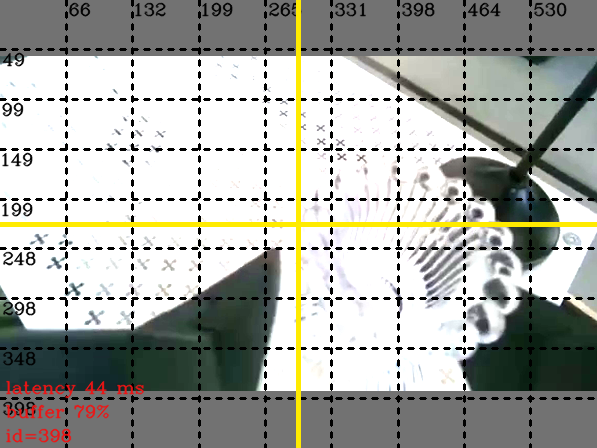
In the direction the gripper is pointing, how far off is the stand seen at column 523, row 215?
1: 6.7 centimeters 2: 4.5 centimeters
2: 4.5 centimeters
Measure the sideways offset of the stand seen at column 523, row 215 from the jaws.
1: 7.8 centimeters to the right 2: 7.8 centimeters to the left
1: 7.8 centimeters to the right
